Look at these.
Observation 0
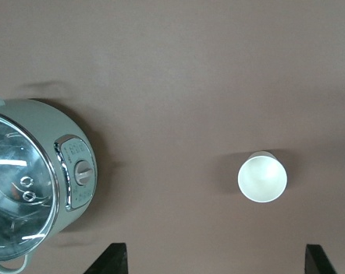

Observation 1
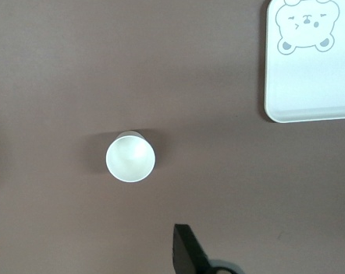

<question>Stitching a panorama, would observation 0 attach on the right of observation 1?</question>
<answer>no</answer>
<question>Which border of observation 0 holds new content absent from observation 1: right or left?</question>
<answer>left</answer>
